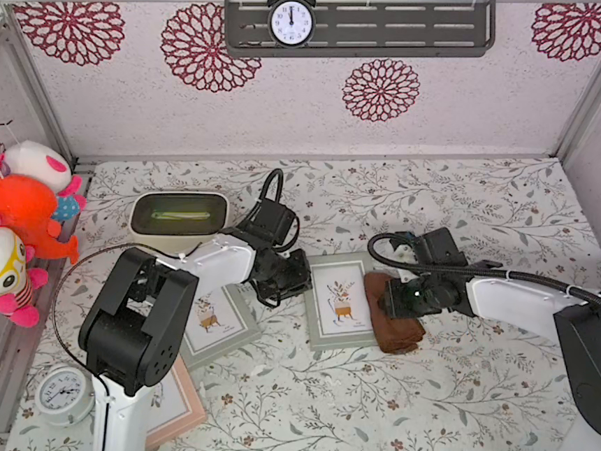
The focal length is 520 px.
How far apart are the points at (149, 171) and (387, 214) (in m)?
0.558
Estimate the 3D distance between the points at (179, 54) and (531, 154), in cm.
85.5
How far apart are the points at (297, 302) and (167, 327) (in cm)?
48.2
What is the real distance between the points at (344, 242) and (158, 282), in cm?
56.3
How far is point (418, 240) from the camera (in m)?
0.805
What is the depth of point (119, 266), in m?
0.574
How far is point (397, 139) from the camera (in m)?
1.259
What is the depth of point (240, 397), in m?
0.881
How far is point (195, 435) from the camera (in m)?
0.844
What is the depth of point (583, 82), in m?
1.129
